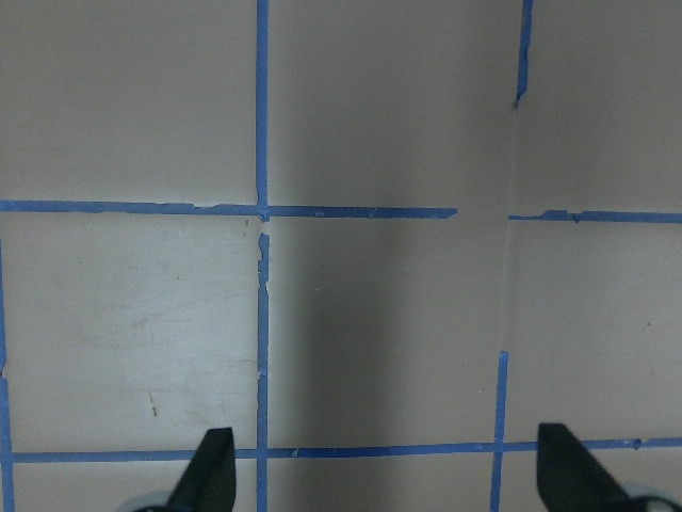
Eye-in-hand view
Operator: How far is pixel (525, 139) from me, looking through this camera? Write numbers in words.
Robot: Forty-eight centimetres.
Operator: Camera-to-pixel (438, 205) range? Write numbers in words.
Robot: Forty-eight centimetres.
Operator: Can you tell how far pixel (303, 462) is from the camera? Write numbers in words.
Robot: Fifty centimetres.
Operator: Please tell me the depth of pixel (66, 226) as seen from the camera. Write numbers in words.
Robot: Forty-five centimetres.
